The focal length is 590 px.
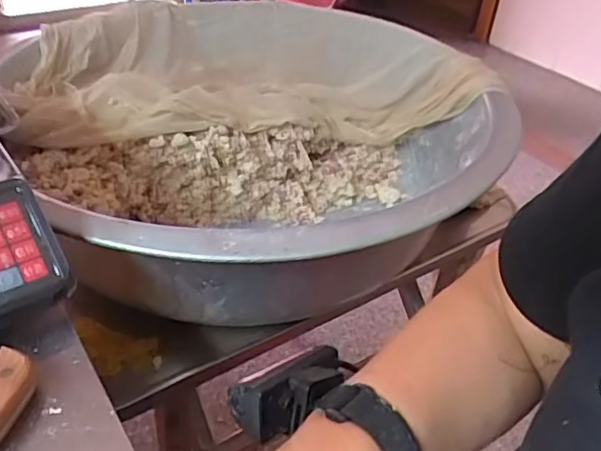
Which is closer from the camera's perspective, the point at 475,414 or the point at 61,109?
the point at 475,414

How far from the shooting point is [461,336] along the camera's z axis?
34.7 cm

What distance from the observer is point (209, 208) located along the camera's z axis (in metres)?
0.768

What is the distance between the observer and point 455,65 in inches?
30.56

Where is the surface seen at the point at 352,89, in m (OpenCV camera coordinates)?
(0.076, -0.203, 0.876)

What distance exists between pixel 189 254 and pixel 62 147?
28.6cm

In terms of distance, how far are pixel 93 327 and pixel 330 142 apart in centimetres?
42.2

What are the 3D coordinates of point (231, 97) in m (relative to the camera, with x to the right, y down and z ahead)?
(-0.093, -0.172, 0.778)

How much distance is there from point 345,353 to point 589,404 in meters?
1.198

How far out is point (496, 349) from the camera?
0.344 metres

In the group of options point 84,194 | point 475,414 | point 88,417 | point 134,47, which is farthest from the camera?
point 134,47

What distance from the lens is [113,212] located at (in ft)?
2.222

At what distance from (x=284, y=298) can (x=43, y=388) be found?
0.834 ft

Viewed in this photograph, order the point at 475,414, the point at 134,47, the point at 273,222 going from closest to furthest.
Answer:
the point at 475,414
the point at 273,222
the point at 134,47

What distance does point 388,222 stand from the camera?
50.6 centimetres

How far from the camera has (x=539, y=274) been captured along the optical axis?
35.6 centimetres

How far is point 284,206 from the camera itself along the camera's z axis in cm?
80.2

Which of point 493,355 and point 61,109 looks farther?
point 61,109

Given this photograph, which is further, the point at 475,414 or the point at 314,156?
the point at 314,156

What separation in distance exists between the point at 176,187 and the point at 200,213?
0.056m

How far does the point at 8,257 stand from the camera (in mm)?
400

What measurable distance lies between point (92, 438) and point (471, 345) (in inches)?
9.13

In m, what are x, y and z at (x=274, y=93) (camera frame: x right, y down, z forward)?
(-0.036, -0.182, 0.805)
